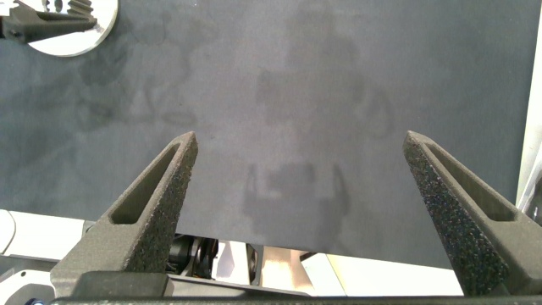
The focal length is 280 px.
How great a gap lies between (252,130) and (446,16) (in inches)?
10.75

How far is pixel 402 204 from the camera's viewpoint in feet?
1.089

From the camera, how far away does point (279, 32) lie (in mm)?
340

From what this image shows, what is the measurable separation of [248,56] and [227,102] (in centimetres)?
6.4

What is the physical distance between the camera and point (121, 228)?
0.245ft

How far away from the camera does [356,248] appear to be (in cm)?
33.4

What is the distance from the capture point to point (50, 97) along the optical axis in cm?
35.4

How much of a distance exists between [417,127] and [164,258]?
0.327 m

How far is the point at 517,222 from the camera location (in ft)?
0.250

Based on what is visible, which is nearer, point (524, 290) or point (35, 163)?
point (524, 290)

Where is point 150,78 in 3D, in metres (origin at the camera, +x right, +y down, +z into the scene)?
(-0.158, -0.095, 0.347)

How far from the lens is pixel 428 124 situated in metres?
0.331

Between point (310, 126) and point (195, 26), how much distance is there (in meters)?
0.192

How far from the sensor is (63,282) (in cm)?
6.2

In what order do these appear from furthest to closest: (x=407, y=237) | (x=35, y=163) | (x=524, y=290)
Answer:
1. (x=35, y=163)
2. (x=407, y=237)
3. (x=524, y=290)

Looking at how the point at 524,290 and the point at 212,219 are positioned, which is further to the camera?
the point at 212,219

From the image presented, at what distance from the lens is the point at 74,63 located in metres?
0.353

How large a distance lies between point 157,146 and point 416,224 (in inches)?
13.15

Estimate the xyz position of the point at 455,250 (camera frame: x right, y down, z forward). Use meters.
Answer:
(0.058, 0.032, 0.088)

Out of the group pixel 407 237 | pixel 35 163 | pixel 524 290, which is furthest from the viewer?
pixel 35 163

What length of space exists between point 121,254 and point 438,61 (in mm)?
379

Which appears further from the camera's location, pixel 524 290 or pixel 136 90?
pixel 136 90

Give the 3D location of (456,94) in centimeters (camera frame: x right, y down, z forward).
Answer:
(21.9, -7.1, 32.9)
